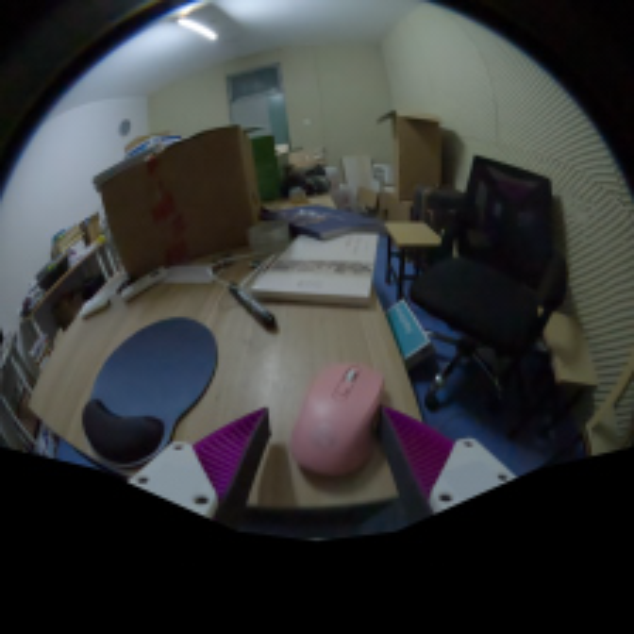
Depth estimate for the point at [493, 392], please. [millimetres] No need to be exact. Leave out the unit. 909
Depth estimate for the point at [295, 120], please. [millimetres] No need to be exact. Leave out the unit. 2749
Depth estimate for the point at [270, 403], please. [millimetres] No need to be exact. Leave out the unit. 224
Depth estimate for the point at [307, 341], please. [millimetres] No need to be exact. Leave out the unit. 289
Depth estimate for the point at [482, 145], please. [millimetres] No need to be exact. Leave out the unit. 1083
